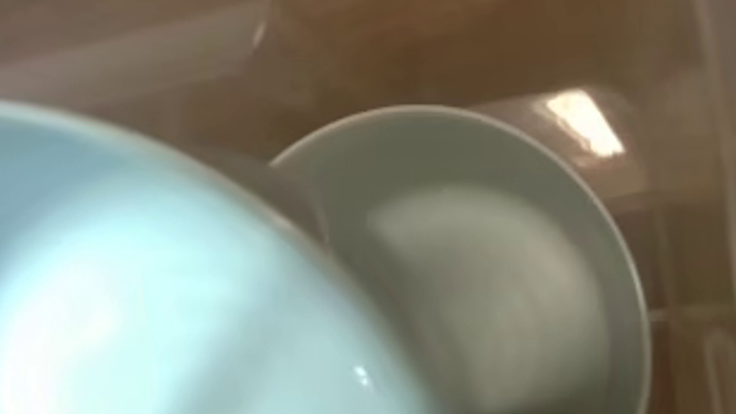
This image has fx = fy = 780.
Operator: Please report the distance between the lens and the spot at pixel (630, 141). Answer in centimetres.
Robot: 23.7 centimetres
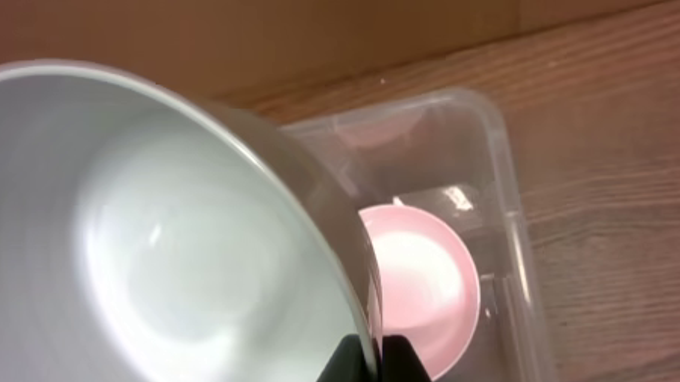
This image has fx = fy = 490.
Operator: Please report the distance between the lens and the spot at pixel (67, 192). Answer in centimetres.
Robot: 12.6 centimetres
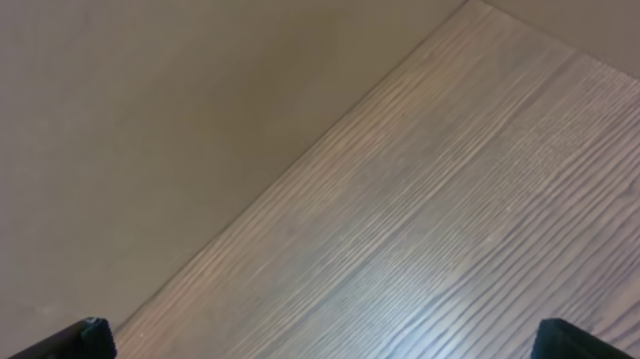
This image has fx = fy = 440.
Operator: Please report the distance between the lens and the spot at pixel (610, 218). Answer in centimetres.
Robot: 45.5 centimetres
